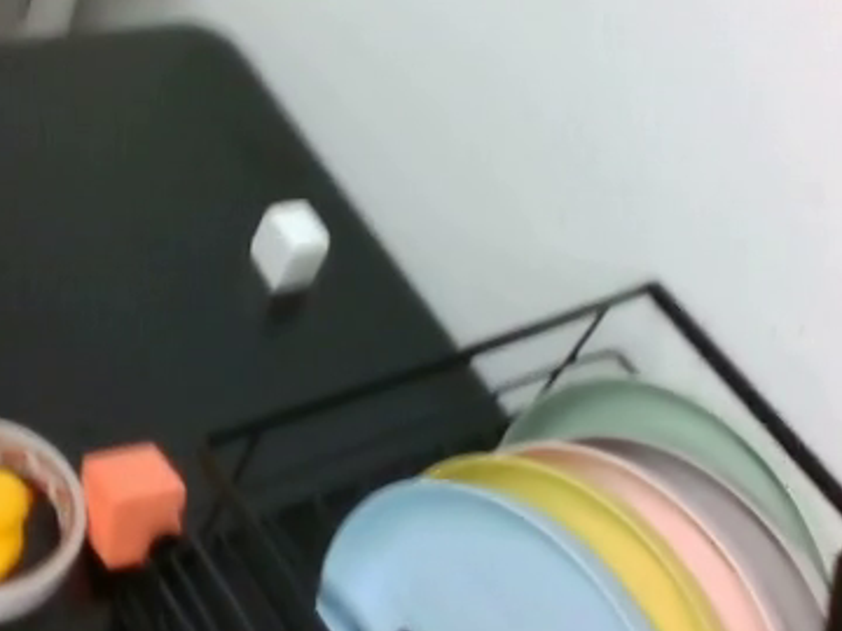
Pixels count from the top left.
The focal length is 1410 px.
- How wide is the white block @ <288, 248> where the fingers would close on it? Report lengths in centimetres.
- Something like 4.5 centimetres.
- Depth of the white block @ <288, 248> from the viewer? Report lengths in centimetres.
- Roughly 80.5 centimetres.
